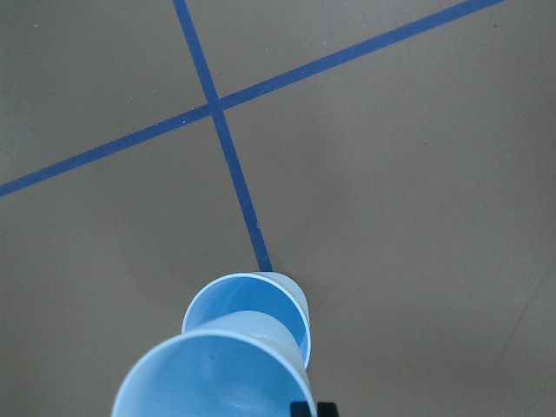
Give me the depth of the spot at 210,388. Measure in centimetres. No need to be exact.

22 centimetres

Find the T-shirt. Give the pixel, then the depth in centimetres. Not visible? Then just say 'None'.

None

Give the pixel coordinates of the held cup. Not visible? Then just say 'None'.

217,373

